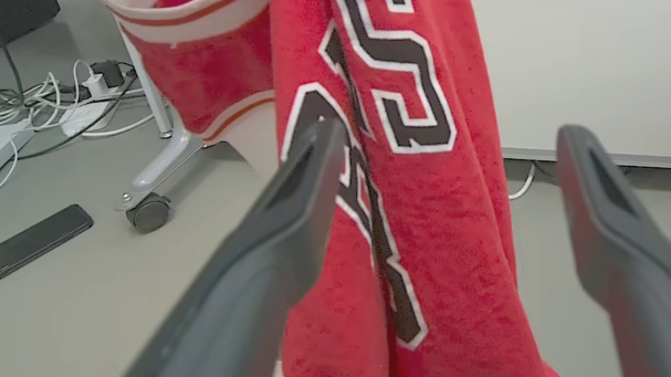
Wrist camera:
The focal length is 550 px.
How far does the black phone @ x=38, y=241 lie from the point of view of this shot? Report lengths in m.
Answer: approx. 1.012 m
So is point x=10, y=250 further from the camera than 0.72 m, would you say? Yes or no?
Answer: yes
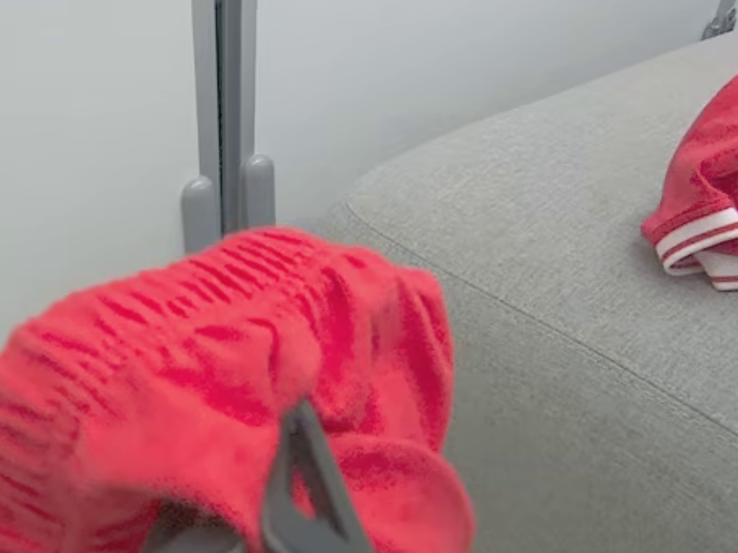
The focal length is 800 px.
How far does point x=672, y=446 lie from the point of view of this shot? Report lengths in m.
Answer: approx. 0.400 m
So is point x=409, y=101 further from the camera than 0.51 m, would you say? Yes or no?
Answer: yes
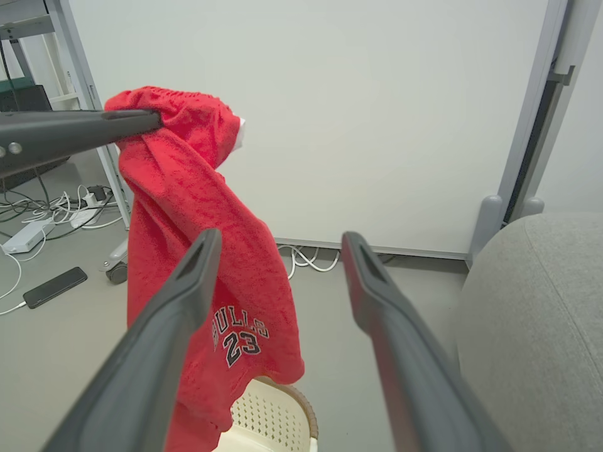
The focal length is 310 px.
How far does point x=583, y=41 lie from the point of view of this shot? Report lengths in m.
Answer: approx. 0.504 m
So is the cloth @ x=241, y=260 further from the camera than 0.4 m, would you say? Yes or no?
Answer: no
